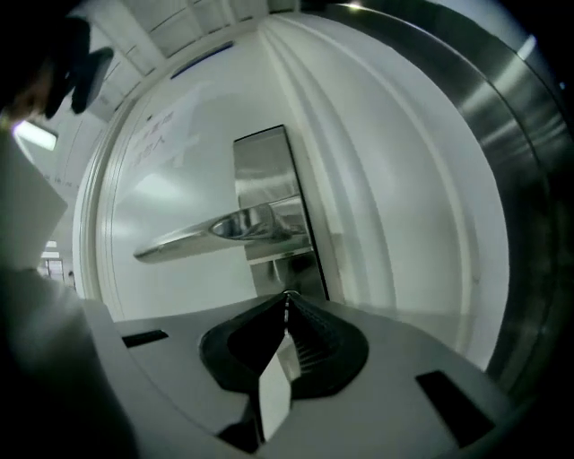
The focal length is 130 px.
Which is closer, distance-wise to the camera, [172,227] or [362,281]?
[362,281]

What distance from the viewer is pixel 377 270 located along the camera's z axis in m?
0.096

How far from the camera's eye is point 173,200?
0.554 ft

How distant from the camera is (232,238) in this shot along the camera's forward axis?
0.251 ft

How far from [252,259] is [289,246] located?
42 mm

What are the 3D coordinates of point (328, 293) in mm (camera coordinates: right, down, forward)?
(41, 64, 123)

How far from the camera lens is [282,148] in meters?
0.142

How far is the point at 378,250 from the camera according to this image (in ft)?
0.314

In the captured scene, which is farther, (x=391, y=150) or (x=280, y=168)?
(x=280, y=168)

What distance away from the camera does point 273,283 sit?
0.130m

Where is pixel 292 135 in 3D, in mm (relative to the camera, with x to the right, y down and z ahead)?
(6, -113, 145)

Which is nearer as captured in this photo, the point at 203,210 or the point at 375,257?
the point at 375,257

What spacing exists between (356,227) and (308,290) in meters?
0.073

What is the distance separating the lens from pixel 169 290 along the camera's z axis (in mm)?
157

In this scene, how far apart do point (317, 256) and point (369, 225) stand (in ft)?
0.182

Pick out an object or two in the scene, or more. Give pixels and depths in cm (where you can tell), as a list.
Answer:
- handle (224, 229): 7.5 cm
- key (284, 291)
- lock (296, 269): 12.7 cm
- door (179, 178): 17.1 cm

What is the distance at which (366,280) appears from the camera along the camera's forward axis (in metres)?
0.099

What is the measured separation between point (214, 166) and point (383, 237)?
209 mm
